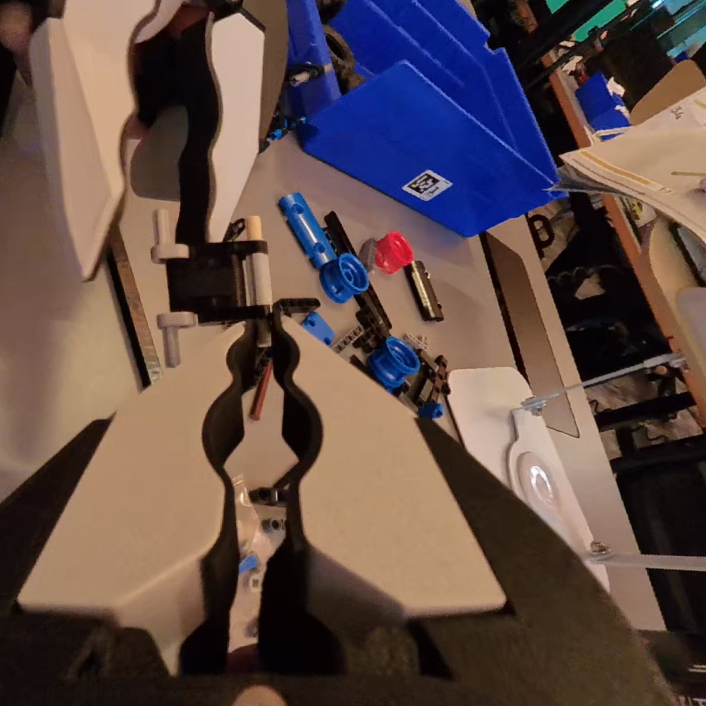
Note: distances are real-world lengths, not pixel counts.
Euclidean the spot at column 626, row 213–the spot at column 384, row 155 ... 1.78 meters.
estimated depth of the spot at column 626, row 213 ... 1.96 meters.
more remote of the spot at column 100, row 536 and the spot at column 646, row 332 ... The spot at column 646, row 332.
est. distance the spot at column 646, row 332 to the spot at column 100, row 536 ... 2.13 meters.
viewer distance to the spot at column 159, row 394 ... 0.09 meters.
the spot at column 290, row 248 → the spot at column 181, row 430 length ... 0.28 meters.
